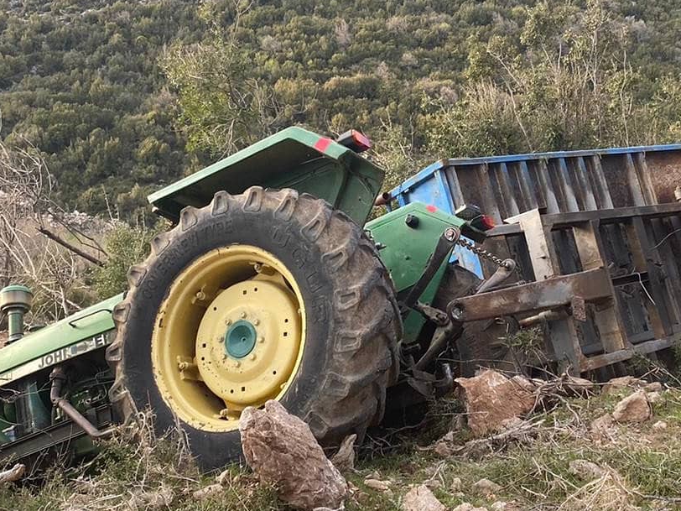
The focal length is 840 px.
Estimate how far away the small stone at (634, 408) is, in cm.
469.1
